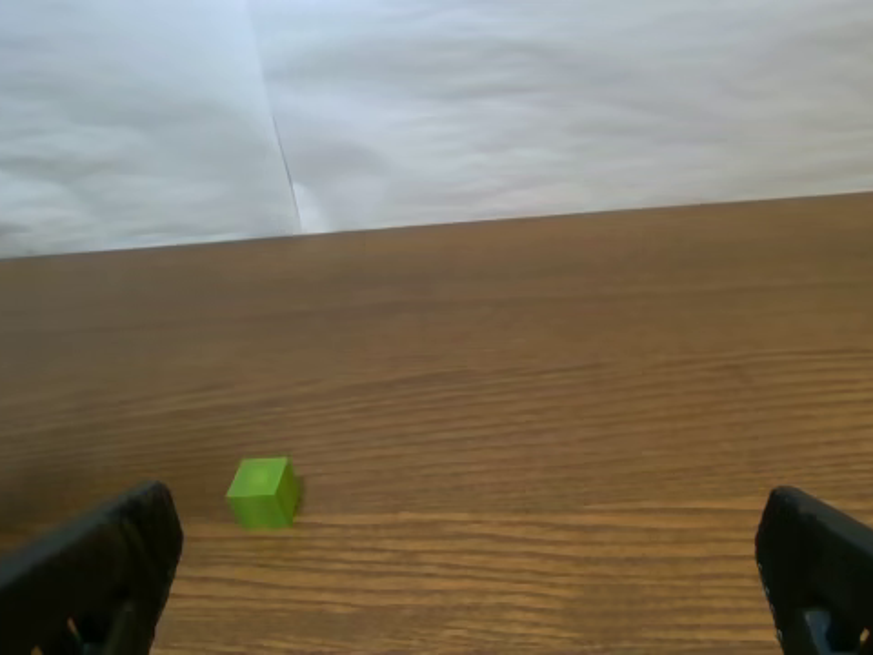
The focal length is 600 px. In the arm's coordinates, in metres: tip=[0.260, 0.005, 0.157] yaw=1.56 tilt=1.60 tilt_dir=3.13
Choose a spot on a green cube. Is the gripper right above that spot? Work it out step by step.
Green cube: at (264, 492)
Spot straight below the gripper: below the image
Gap right in the image ≈ -0.130 m
Gap up in the image ≈ 0.139 m
Image right, in the arm's axes = (cos(yaw), sin(yaw)) = (cos(1.56), sin(1.56)) = (0.011, 1.000)
Image up, in the arm's axes = (-sin(yaw), cos(yaw)) = (-1.000, 0.011)
Move = gap right × image right + gap up × image up = -0.130 × (0.011, 1.000) + 0.139 × (-1.000, 0.011) = (-0.140, -0.128) m
New position = tip + move = (0.260, 0.005) + (-0.140, -0.128) = (0.120, -0.123) m
Distance to move = √((-0.140)² + (-0.128)²) = 0.190 m
Lined up (within 0.02 m)? 0.190 ≥ 0.02, so no
